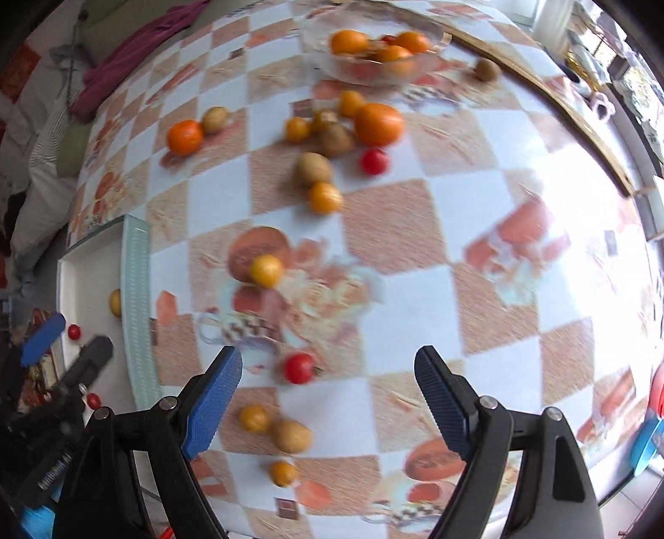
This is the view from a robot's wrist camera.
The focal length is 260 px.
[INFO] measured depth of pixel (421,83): 0.182 metres
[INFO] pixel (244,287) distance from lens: 0.185 metres
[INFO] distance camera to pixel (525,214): 0.153 metres
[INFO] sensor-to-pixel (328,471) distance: 0.153 metres
